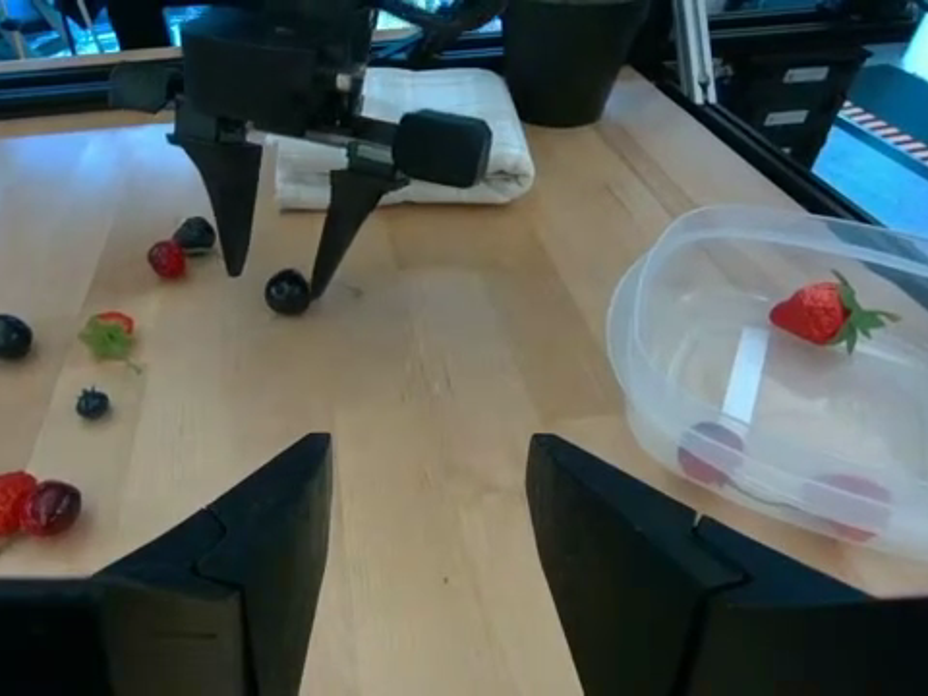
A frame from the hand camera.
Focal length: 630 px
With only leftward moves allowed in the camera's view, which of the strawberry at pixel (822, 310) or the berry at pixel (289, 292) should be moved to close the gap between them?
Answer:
the strawberry
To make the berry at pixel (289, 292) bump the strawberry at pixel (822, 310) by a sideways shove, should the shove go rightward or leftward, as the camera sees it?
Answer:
rightward
